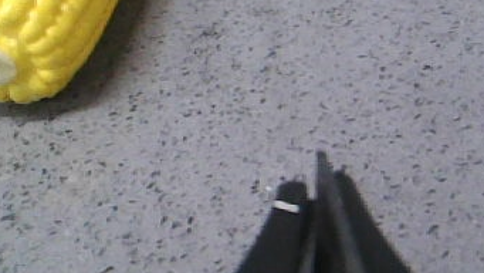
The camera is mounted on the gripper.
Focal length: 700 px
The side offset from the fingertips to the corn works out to 3.7 inches to the left.
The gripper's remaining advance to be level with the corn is 4.4 inches.
